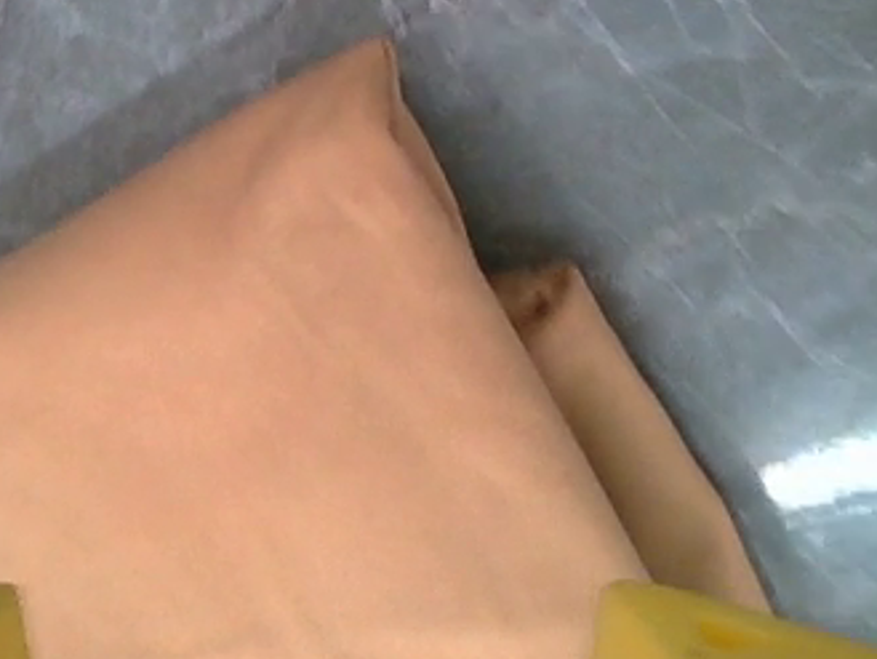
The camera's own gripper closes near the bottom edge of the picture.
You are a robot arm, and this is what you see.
sideways move to the tan cloth at (x=238, y=420): Left 1.2 centimetres.
end effector approach distance the tan cloth at (x=238, y=420): 7.8 centimetres.
